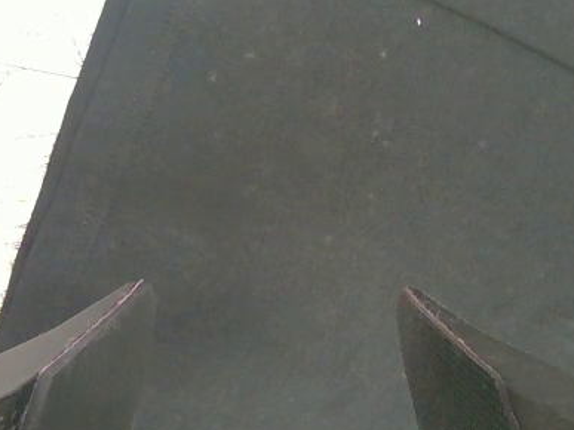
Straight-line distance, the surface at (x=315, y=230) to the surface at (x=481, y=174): 6.8 cm.
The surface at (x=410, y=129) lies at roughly 21.8 cm from the camera.
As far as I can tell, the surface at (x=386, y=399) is 24.8 cm from the camera.
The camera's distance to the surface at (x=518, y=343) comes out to 25.1 cm.
